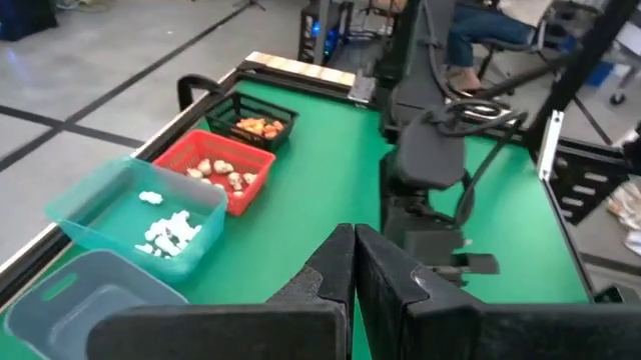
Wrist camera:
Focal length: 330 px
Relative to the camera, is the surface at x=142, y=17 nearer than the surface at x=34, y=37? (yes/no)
no
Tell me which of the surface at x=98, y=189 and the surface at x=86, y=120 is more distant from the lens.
the surface at x=86, y=120
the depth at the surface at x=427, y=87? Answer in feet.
1.3ft
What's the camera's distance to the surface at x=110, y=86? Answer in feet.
7.4ft
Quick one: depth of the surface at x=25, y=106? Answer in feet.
6.5ft
